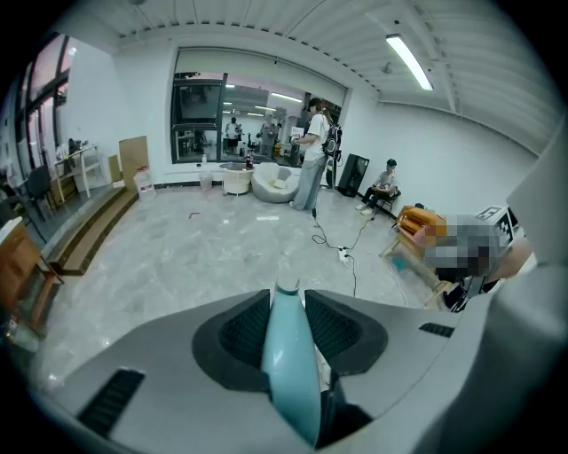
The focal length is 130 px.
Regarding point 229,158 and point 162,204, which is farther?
point 229,158

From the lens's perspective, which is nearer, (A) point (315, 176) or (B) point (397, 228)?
(A) point (315, 176)

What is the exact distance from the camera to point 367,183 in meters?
3.055

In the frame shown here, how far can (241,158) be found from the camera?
2.503 meters

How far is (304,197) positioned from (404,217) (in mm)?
1322

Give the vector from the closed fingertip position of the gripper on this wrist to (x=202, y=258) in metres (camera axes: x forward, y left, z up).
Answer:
(0.917, 0.711, -0.211)

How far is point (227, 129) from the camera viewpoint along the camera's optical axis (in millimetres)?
2082

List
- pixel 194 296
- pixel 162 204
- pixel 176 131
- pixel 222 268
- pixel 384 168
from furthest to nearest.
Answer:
pixel 384 168
pixel 176 131
pixel 162 204
pixel 222 268
pixel 194 296

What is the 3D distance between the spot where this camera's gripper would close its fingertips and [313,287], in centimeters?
103.4

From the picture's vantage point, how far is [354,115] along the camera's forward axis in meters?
2.409

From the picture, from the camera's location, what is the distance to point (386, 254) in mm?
1569

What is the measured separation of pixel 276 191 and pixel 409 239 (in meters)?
1.854

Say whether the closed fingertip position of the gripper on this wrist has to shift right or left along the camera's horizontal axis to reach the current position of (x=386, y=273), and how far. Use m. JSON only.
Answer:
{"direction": "right", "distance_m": 1.150}

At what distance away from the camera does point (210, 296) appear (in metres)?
0.795

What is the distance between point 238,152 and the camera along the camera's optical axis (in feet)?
7.919

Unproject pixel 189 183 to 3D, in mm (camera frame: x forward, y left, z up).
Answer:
(2046, 1714, 801)

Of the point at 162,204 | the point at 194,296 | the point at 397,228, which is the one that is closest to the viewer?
the point at 194,296

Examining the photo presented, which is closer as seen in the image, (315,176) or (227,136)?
(315,176)

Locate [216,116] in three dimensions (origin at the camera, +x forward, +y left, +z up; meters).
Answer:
(1.833, 1.214, 1.986)

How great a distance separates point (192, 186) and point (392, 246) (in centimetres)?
345.2

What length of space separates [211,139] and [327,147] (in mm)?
2061

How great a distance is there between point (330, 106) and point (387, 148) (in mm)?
1634

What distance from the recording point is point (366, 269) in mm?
1291

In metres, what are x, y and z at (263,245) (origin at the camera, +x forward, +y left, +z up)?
(1.307, 0.217, -0.174)

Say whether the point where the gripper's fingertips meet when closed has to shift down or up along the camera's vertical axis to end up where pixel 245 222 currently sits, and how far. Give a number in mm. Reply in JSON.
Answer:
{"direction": "up", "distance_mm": 119}

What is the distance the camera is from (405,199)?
2311 mm

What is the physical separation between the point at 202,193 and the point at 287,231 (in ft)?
5.026
